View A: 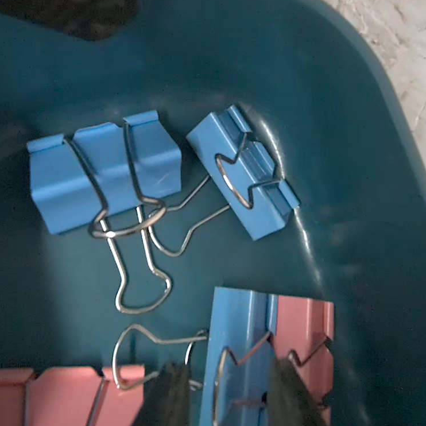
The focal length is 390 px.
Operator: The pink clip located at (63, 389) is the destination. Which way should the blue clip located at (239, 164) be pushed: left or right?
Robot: left
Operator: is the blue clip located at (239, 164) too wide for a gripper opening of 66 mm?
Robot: no
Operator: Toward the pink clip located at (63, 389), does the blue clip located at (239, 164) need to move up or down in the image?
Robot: down
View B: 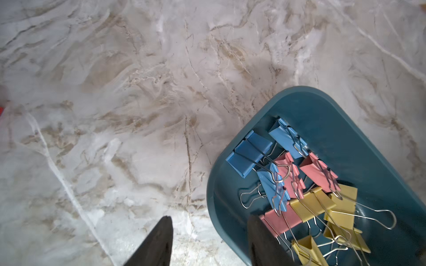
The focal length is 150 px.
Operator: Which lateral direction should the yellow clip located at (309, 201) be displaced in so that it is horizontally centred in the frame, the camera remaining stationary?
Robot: left
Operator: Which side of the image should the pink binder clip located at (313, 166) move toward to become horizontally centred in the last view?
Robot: left
